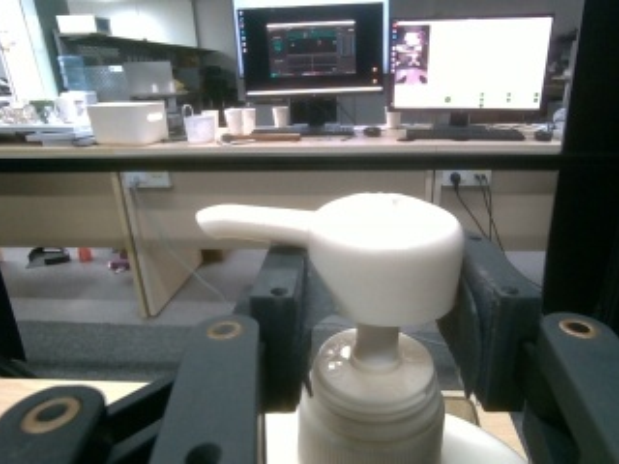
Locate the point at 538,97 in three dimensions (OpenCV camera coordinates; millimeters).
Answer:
(916, -537, 1611)

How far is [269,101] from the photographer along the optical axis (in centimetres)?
199.2

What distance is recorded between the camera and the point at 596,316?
1.169 meters

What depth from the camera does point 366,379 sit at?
0.295ft

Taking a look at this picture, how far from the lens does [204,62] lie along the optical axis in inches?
175.33

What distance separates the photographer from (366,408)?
0.086m

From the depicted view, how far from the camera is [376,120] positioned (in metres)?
2.035

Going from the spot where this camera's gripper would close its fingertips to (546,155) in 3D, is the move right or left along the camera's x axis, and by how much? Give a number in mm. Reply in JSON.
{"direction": "right", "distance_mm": 581}

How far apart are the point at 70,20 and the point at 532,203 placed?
5040 millimetres

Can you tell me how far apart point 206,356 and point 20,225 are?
2.077 meters

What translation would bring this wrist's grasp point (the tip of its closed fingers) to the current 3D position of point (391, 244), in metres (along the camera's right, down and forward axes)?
(-0.001, -0.006, -0.034)

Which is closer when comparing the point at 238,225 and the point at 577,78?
the point at 238,225

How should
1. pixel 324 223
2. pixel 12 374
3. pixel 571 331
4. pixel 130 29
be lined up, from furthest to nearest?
pixel 130 29 > pixel 12 374 > pixel 324 223 > pixel 571 331

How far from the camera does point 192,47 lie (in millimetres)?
4311

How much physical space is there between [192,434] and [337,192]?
59.23 inches

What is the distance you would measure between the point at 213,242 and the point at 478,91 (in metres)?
1.233

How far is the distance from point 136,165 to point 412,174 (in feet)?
2.964

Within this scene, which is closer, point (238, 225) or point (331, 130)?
point (238, 225)

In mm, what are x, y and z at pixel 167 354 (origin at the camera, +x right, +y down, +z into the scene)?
(-538, 468, 1631)

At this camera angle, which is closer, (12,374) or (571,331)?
(571,331)

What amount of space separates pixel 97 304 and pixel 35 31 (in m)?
4.010

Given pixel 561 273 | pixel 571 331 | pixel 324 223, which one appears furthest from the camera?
pixel 561 273

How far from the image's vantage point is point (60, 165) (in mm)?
1164

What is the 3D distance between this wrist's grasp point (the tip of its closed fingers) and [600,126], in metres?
1.178

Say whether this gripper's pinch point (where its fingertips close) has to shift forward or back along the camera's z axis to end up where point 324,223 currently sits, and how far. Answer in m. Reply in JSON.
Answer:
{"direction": "back", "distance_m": 0.024}

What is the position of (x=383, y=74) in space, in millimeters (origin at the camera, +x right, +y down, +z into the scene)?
(328, -688, 1812)

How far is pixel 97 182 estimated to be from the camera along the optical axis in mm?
1671
